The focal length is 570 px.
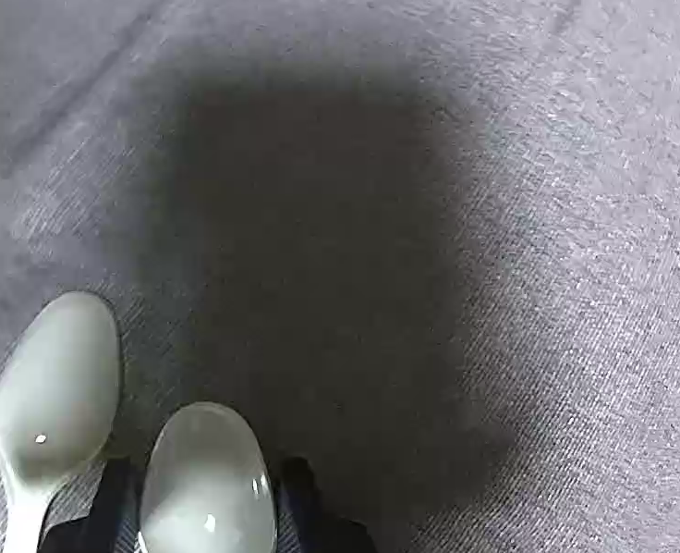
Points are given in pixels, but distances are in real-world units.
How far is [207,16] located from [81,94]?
0.146 ft

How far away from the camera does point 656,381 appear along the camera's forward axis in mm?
140

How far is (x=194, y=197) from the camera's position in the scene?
139 millimetres

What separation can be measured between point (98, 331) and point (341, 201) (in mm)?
68

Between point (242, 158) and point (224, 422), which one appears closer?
point (224, 422)

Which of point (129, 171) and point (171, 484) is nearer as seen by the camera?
point (171, 484)

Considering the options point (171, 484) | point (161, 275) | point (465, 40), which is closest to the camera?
point (171, 484)

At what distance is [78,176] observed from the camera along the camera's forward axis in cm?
13.7

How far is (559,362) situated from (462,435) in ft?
0.106

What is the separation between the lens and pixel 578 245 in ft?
0.483

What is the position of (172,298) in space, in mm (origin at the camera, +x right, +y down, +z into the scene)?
(-40, 5, 131)

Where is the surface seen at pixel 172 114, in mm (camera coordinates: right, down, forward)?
(-43, -45, 144)

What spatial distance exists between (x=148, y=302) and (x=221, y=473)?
45 mm

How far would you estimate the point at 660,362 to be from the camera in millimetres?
142

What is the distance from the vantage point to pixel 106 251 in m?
0.132

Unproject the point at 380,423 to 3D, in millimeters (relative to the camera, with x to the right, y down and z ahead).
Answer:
(10, 34, 129)

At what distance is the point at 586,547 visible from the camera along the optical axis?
0.126 meters

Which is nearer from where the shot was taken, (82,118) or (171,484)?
(171,484)

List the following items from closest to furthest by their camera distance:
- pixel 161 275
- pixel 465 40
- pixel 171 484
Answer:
pixel 171 484 < pixel 161 275 < pixel 465 40

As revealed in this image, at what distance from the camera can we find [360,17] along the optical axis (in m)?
0.160

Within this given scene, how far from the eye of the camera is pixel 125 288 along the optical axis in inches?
5.13

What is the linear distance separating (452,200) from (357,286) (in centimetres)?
3.5

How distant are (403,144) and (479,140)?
22 mm
